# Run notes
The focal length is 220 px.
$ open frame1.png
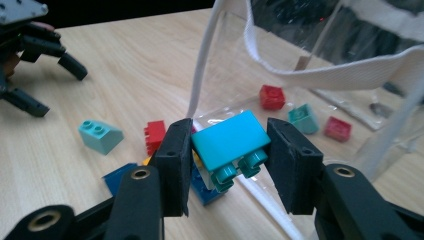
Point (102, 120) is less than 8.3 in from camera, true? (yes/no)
No.
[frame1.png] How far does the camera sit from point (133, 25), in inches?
~20.4 in.
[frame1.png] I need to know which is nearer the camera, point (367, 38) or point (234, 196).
Point (234, 196).
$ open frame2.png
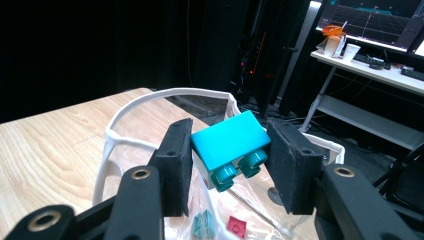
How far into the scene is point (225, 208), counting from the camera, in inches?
~15.9 in.
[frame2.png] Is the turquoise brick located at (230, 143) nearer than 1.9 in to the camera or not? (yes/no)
No.
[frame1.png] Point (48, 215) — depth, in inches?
~2.1 in.
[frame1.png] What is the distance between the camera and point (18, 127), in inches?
~10.3 in.
